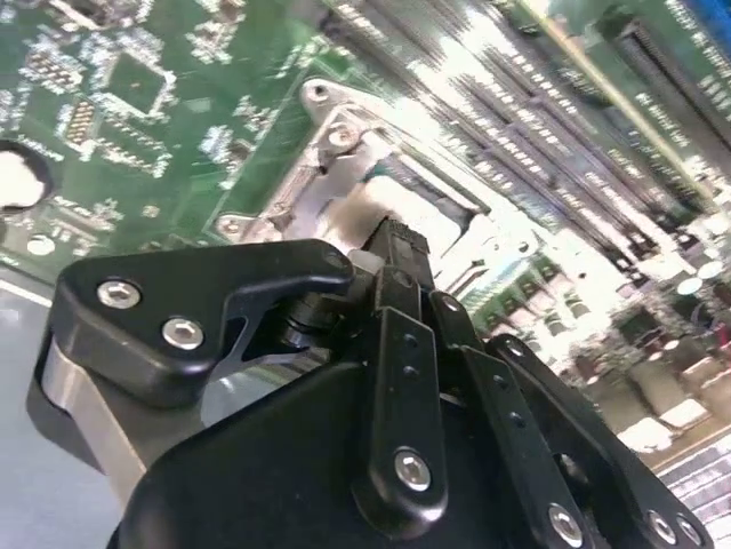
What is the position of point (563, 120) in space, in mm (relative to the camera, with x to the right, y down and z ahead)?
(65, -49, 146)

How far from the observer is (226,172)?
153mm

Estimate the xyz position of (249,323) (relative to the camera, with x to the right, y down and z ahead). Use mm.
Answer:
(-25, 11, 97)

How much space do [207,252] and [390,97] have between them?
0.261ft

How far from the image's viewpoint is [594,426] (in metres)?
0.103

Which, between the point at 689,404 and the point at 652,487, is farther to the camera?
the point at 689,404

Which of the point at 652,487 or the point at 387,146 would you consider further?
the point at 387,146

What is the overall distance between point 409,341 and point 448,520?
1.44 inches

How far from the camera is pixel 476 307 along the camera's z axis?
0.192 m

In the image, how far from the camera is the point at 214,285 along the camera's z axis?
86mm

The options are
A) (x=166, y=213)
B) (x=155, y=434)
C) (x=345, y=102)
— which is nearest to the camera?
(x=155, y=434)

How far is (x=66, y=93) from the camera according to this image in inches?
5.35

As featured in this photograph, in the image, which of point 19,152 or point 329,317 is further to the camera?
point 19,152

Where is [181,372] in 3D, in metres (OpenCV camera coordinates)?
(-0.028, 0.015, 0.068)

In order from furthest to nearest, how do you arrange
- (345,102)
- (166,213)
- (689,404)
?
(689,404) > (166,213) > (345,102)

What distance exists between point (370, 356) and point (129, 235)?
11.9 centimetres

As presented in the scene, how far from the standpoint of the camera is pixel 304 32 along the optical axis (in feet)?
0.427

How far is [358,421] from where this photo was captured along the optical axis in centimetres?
7.4

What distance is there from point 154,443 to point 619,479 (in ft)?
0.280

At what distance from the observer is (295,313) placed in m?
0.110

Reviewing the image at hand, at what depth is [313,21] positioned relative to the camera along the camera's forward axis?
0.128m

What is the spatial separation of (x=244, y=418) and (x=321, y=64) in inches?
4.23

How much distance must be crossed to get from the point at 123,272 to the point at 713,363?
23.4 centimetres
